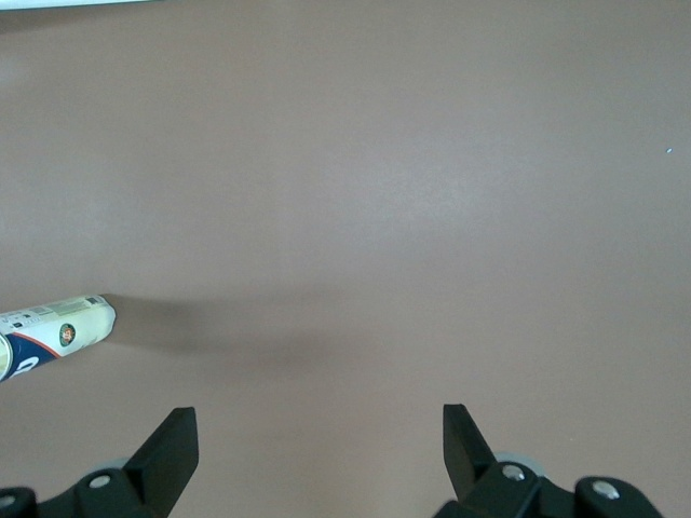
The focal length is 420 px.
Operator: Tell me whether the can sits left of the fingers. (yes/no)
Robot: Yes
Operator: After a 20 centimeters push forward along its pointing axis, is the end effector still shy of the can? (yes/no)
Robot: Yes
